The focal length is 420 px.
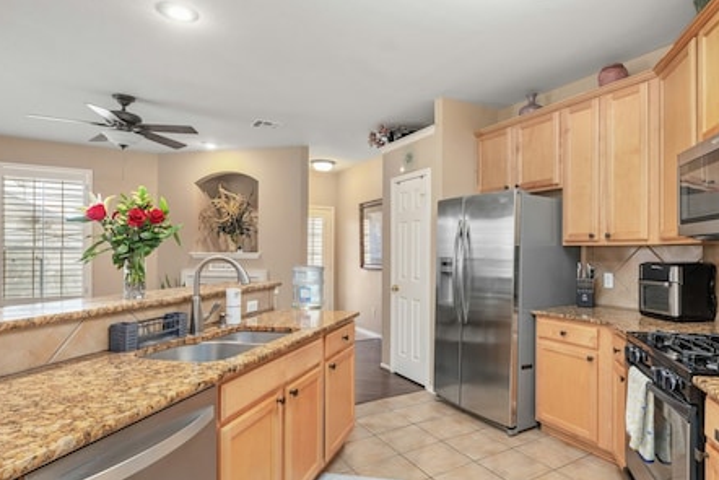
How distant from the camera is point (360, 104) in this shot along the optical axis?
4039 millimetres

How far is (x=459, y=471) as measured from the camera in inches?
94.7

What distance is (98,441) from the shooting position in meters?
1.08

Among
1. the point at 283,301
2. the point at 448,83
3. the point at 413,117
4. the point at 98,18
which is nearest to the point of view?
the point at 98,18

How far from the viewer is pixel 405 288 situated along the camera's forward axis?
4.22 m

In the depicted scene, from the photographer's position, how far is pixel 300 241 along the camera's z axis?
18.9ft

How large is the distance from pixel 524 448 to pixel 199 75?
367 centimetres

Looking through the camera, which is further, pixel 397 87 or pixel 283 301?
pixel 283 301

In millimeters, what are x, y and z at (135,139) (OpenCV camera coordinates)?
(-2185, -1013, 4583)

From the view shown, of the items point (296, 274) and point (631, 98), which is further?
point (296, 274)

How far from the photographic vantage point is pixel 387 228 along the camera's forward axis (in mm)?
4575

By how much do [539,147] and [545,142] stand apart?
65 millimetres

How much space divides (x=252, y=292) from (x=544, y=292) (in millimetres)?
2077

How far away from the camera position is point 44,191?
5.78m

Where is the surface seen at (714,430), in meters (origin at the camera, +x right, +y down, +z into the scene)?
(1.13, 0.61, 1.17)

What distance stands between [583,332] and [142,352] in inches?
94.2

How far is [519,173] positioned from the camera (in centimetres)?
327

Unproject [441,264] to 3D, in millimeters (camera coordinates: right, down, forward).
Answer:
(722, 207, 3481)

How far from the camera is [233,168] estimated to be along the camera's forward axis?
19.6 ft

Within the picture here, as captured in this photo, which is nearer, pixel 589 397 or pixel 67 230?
pixel 589 397

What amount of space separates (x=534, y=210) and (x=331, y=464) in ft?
7.08

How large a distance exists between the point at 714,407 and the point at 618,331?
1.01 metres

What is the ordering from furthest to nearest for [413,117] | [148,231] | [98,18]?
[413,117] > [98,18] > [148,231]
